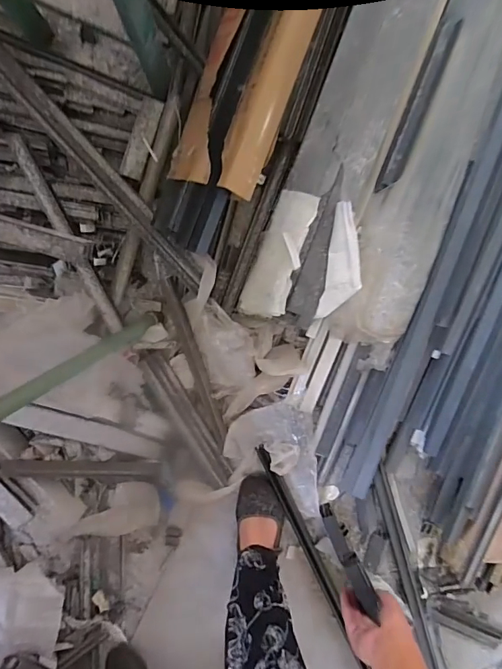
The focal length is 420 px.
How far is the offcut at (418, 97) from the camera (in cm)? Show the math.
Edge pixels: (453, 19), (382, 190)
Real span ≈ 31.9 cm
Span in pixels = √((453 - 382)² + (190 - 19)²) = 185 px
Depth = focal length · real span / span in pixels = 420 · 31.9 / 185 = 72.4 cm
